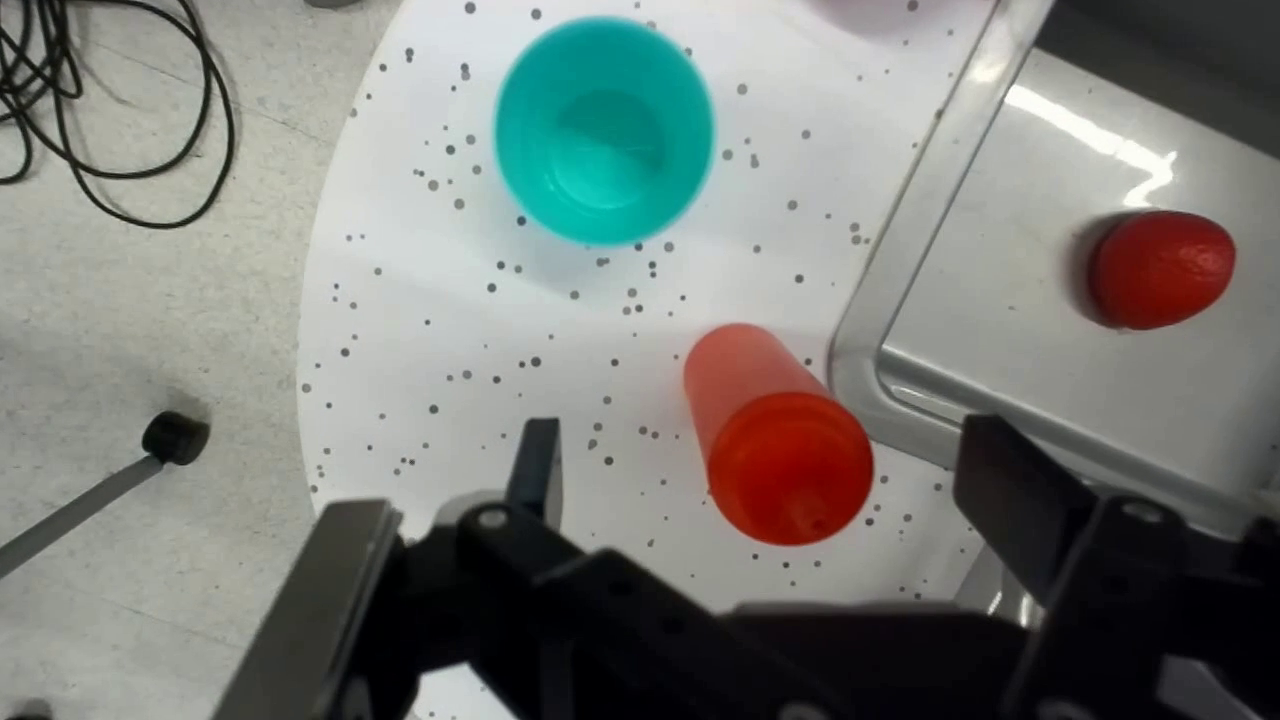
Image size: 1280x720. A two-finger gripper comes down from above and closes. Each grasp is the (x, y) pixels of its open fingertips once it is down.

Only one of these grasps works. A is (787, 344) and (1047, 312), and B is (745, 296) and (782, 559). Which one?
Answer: B

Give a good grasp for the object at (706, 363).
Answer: [[661, 480], [884, 382]]

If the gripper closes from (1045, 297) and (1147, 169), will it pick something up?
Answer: No

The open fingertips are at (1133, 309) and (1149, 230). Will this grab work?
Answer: No

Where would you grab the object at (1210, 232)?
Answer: [[1120, 352], [1162, 184]]

